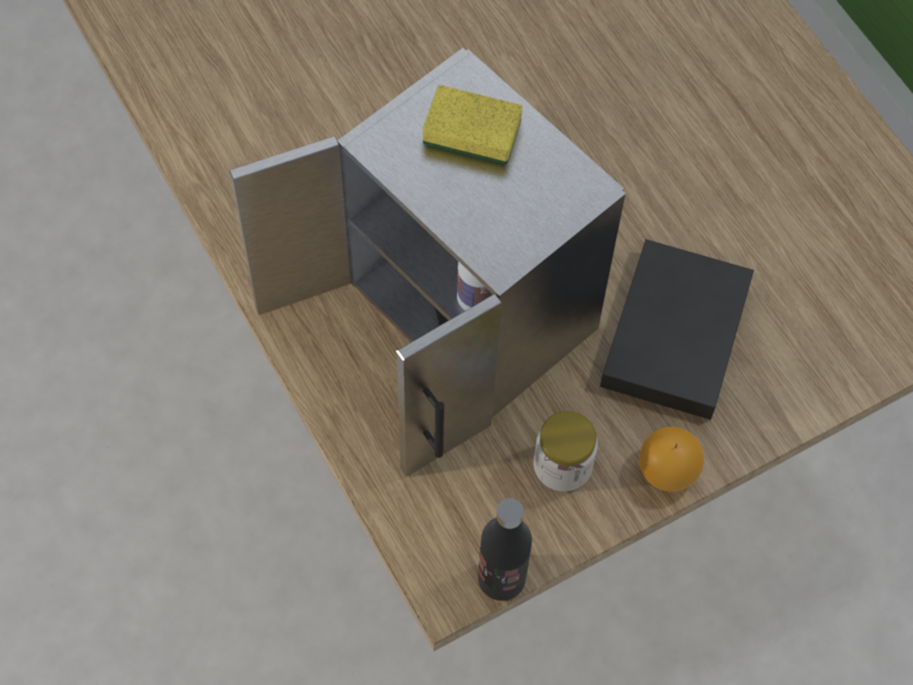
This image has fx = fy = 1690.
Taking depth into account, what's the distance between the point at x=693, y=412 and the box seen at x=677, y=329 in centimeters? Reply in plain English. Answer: roughly 11cm
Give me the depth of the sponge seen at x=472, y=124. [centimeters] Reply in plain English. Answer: About 196cm from the camera.
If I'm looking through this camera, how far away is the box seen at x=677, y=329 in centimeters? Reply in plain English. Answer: It's about 222cm away.
